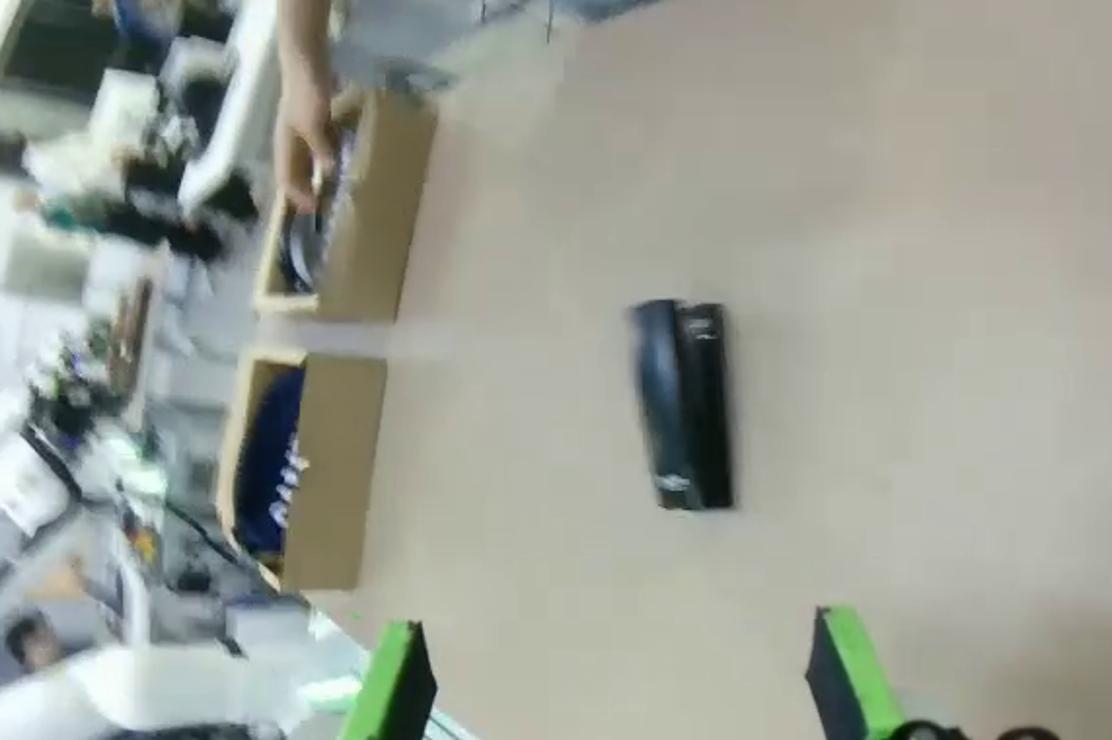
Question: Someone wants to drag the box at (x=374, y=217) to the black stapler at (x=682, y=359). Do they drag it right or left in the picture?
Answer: right

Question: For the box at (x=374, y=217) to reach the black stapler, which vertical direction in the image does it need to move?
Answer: down

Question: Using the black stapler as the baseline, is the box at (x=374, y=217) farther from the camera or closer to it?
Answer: farther

